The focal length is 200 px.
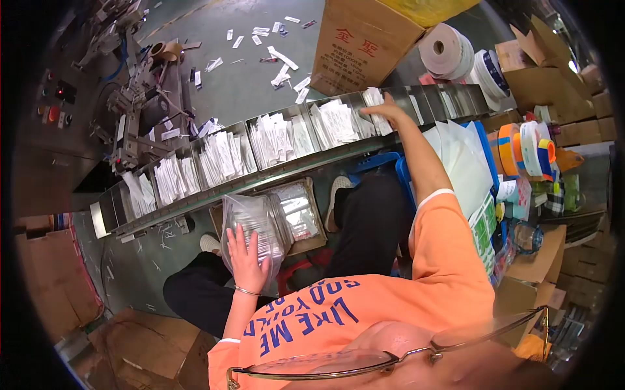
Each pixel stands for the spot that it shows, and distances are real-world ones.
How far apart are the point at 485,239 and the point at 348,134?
562 millimetres

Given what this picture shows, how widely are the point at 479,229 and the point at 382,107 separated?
1.558 ft

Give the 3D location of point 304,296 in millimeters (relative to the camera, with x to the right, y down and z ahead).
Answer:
(-24, 192, 326)

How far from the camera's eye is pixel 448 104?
59.6cm

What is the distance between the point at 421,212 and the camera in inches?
12.13

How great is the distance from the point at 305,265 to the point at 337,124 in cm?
55.6

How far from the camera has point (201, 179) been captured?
1.510ft

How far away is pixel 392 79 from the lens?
982 mm

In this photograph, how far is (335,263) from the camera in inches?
18.34

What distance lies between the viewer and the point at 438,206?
28.4cm

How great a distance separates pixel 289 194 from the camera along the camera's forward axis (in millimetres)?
777

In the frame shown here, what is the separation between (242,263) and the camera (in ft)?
1.255

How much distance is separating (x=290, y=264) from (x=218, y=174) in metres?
0.501

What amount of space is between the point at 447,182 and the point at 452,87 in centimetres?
61.0

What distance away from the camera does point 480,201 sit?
0.479 m

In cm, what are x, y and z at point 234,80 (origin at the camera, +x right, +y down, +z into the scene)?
(-39.9, -52.1, 78.9)

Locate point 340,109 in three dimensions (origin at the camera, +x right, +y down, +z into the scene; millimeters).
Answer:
(54, -201, 468)

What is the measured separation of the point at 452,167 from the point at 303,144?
40.8cm
